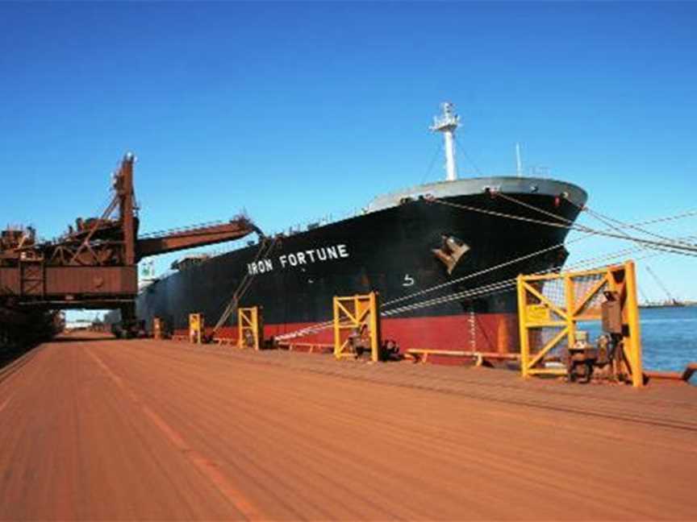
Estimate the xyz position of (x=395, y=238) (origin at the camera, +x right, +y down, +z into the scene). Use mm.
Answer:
(1553, -757, 23844)

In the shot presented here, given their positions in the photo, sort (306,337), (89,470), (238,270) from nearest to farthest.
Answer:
(89,470)
(306,337)
(238,270)

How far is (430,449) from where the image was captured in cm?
707

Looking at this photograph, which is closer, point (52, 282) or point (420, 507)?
point (420, 507)

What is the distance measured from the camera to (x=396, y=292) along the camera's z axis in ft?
78.4

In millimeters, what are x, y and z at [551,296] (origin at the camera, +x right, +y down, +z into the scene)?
(3778, 668, 13492)

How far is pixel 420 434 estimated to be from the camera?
7.99 meters

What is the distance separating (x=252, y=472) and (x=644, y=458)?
11.2 feet

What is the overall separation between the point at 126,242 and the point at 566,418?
3726cm

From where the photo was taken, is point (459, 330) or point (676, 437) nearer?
point (676, 437)

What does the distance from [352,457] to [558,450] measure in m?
1.93

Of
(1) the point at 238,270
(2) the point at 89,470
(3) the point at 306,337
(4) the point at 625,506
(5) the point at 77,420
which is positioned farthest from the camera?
(1) the point at 238,270

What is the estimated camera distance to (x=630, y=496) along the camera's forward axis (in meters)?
5.14

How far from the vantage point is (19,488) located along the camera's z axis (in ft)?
20.3

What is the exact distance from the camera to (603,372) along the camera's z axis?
12.1 metres

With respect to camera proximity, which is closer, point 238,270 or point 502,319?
point 502,319

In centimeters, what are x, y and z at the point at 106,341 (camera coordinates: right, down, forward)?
(-1633, 541, 4881)

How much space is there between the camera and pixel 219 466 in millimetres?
6641

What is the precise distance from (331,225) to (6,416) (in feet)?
54.1

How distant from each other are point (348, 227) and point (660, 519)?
69.2 feet

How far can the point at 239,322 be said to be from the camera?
30.2 meters

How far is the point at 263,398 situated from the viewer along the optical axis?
1203 cm

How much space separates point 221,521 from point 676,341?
59.7m
